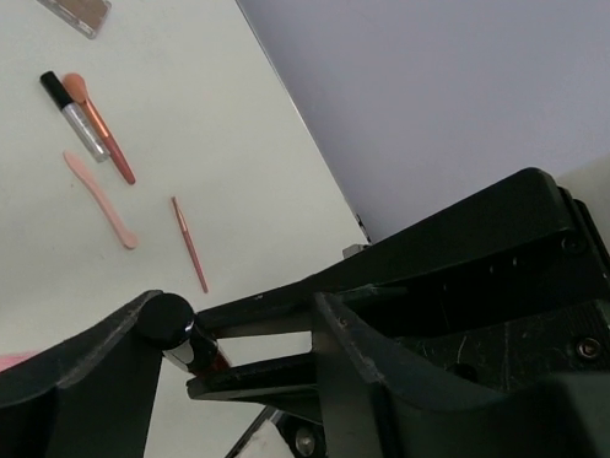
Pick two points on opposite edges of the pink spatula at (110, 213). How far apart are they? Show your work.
Actual span ≈ 10.5 cm
Edges: (68, 151), (134, 248)
Apparent span = √((134 − 68)² + (248 − 151)²) = 117 px
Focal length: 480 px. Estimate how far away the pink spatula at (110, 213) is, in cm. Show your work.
Depth = focal length × actual span ÷ apparent span = 480 × 10.5 ÷ 117 = 43.1 cm
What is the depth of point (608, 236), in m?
0.138
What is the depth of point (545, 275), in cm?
14.3
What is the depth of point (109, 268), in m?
0.425
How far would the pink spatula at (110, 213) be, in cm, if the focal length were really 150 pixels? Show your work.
Depth = focal length × actual span ÷ apparent span = 150 × 10.5 ÷ 117 = 13.5 cm
